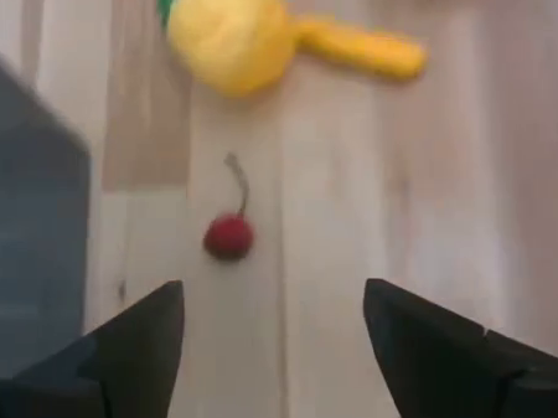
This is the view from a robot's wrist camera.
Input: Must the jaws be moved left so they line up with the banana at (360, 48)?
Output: no
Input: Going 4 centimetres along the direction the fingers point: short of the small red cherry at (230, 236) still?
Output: yes
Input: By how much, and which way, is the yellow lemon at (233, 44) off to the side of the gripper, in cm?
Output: 1.2 centimetres to the left
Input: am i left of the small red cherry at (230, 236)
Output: no
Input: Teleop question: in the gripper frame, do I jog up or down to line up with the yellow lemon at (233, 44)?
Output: up
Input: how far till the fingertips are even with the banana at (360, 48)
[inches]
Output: 3.8 inches
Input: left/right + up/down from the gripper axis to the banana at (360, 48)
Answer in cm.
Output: 4.4 centimetres to the right, 6.6 centimetres up
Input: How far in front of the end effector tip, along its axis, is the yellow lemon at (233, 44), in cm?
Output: 6.9 centimetres
